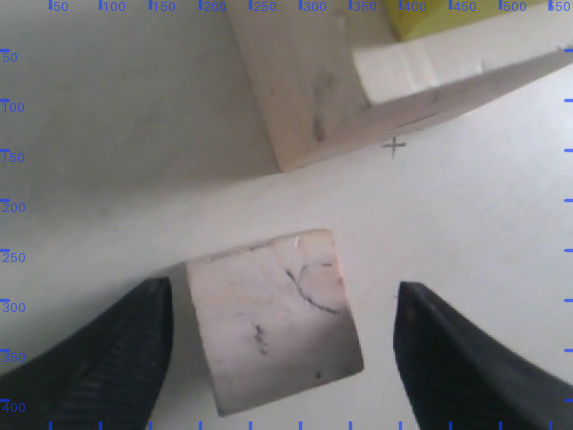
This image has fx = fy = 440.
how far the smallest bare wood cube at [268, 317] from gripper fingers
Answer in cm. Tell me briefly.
Roughly 0.9 cm.
